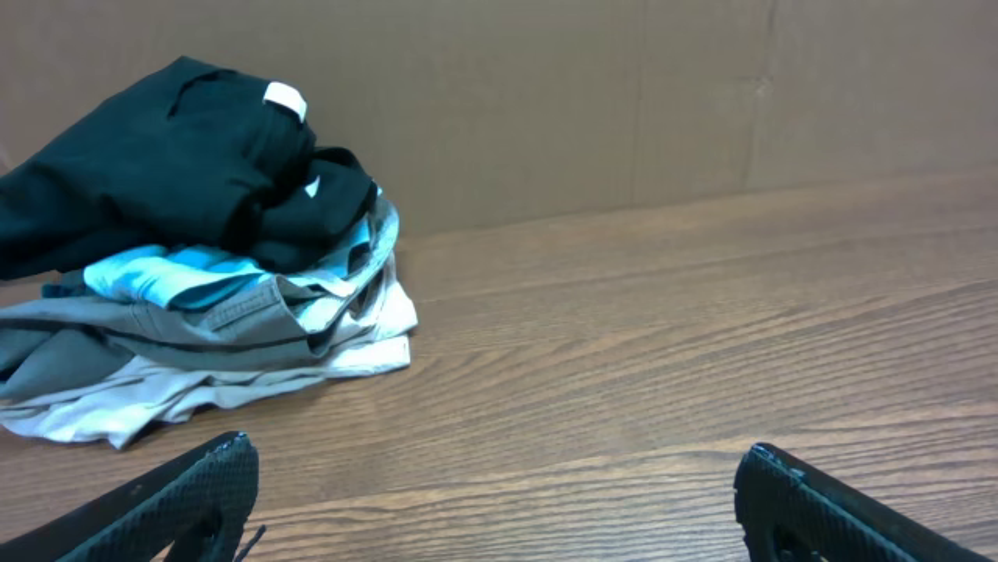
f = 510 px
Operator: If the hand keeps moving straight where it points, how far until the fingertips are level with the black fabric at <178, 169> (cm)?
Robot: about 25 cm
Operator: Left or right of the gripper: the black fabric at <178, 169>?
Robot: left
